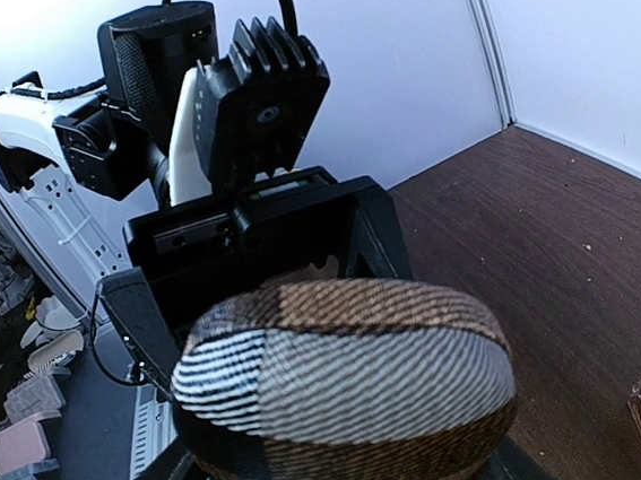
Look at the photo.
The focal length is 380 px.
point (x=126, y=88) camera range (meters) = 0.174
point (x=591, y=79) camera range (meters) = 0.467
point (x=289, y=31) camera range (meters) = 0.098
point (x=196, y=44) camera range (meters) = 0.163
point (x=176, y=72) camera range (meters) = 0.166
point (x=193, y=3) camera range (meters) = 0.174
